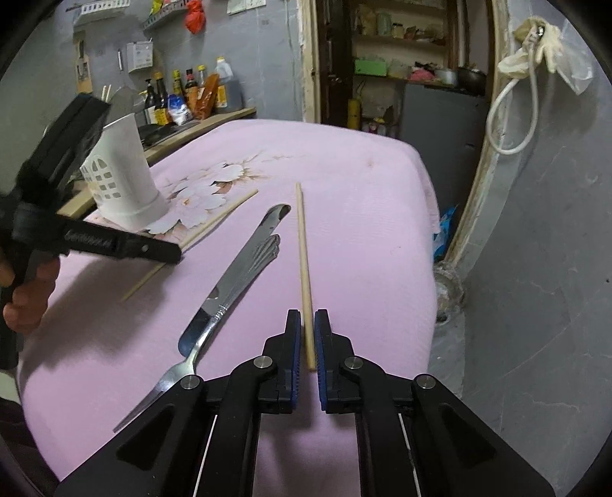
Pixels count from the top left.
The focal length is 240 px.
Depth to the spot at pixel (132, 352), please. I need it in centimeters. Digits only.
12.0
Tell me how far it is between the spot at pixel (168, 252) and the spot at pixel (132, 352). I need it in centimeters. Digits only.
8.7
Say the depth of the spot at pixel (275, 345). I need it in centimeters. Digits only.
9.2
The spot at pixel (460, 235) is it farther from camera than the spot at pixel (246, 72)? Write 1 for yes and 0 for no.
1
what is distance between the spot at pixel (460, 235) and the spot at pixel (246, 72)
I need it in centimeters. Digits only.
113.1
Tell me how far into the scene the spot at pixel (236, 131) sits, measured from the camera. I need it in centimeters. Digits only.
45.4
